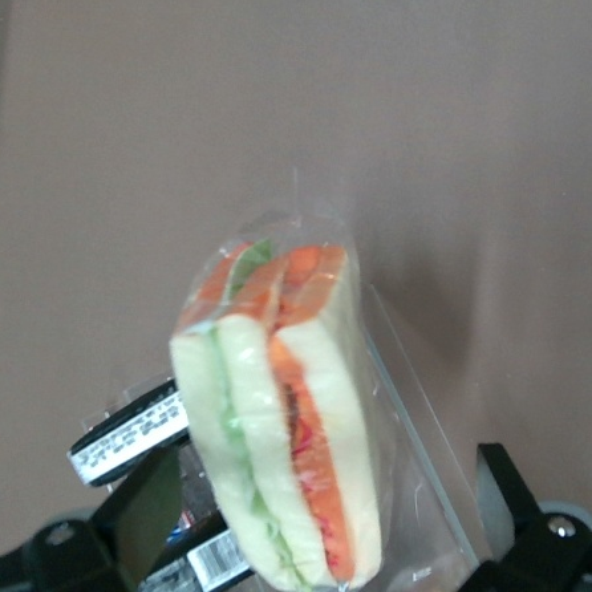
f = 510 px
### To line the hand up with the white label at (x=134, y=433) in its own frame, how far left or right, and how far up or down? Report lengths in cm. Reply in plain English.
The alignment correction needed for the white label at (x=134, y=433) in the tool frame is 10.3 centimetres to the left and 3.6 centimetres down.

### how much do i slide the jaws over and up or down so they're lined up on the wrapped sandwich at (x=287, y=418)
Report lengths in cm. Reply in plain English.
1.0 centimetres to the left and 1.9 centimetres up should do it.

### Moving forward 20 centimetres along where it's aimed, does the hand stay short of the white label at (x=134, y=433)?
Nope.

